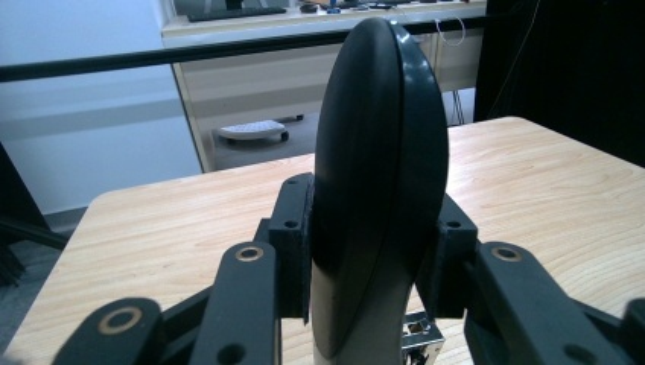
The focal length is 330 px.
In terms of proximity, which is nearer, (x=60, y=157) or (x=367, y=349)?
(x=367, y=349)

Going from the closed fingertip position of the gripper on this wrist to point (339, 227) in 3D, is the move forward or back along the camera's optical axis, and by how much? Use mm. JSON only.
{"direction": "back", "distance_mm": 34}

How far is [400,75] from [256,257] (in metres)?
0.05

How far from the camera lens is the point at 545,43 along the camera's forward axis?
4.104 feet

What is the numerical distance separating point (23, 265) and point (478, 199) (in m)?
1.63

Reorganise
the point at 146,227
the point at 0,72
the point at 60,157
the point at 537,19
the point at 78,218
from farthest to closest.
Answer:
the point at 78,218
the point at 60,157
the point at 537,19
the point at 0,72
the point at 146,227

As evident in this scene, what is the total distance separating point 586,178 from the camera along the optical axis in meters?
0.47

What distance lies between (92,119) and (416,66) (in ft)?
4.98

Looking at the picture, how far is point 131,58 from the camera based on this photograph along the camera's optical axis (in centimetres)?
96.3

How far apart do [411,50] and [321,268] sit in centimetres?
6.0

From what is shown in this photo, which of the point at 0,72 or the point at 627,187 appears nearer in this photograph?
the point at 627,187

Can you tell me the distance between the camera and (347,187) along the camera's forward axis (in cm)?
7.5

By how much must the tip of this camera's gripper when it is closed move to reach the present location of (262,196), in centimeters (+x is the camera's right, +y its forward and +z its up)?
(-9.8, 37.0, -1.4)

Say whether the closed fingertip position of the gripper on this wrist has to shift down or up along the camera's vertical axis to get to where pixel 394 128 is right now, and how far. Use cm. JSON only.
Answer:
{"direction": "up", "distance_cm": 1.9}

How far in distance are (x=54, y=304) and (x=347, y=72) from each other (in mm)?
413

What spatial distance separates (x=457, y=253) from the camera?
7.8 centimetres

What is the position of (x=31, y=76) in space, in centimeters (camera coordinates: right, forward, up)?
(-80.8, 90.7, 29.2)

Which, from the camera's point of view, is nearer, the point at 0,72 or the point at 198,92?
the point at 0,72

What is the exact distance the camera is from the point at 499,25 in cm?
125.6

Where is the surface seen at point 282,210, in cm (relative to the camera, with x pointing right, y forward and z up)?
(-1.1, 8.5, -0.7)

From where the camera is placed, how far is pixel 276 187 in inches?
19.79

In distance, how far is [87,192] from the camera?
54.88 inches

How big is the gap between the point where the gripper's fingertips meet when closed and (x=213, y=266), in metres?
0.30

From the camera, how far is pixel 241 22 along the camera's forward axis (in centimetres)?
133.6

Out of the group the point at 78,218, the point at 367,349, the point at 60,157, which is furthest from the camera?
the point at 78,218

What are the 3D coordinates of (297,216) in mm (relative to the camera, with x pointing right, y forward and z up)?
(-6, 82, -9)
